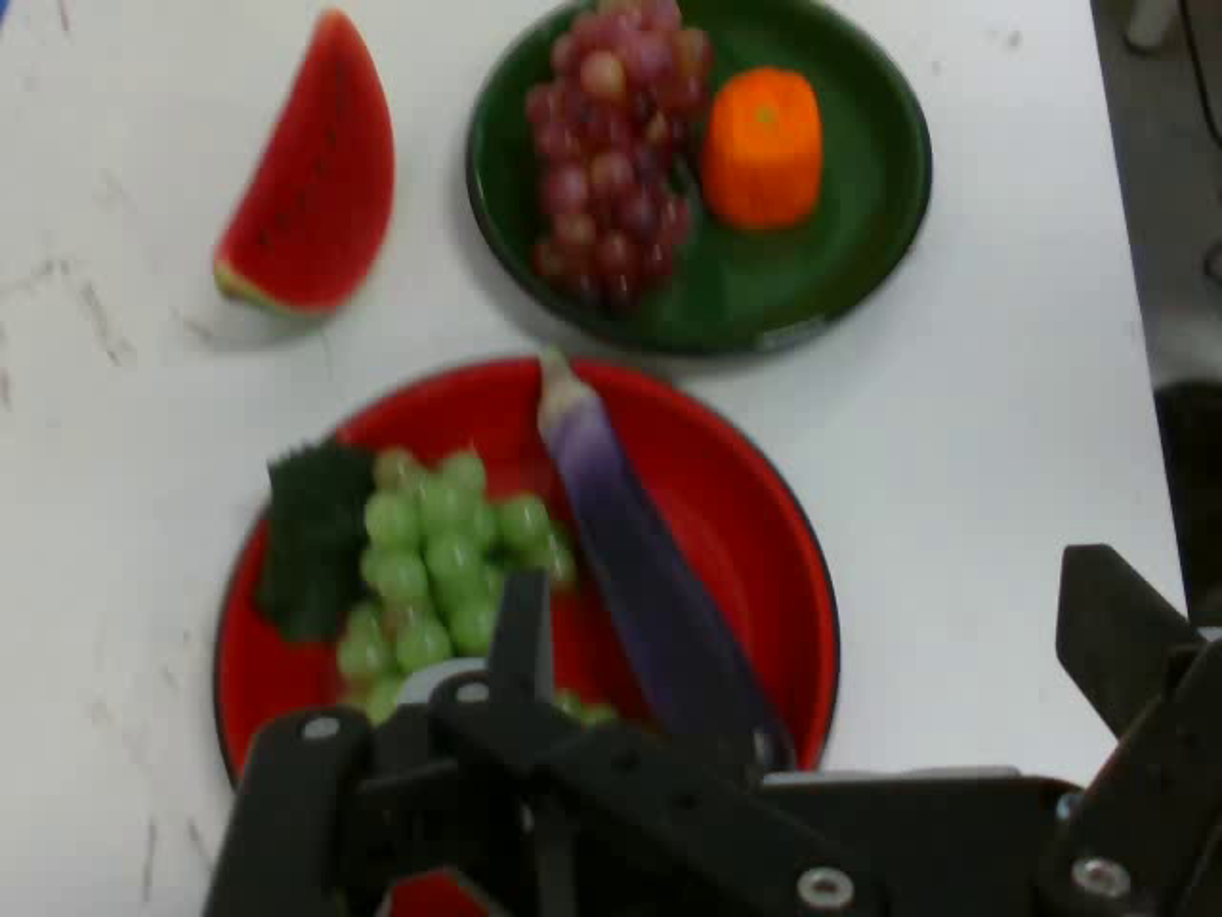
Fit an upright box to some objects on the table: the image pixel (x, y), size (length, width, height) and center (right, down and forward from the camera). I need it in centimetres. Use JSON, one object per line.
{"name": "watermelon slice", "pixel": [312, 220], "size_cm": [14.6, 3.9, 7.5], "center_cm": [-12.8, -11.9, 52.9]}

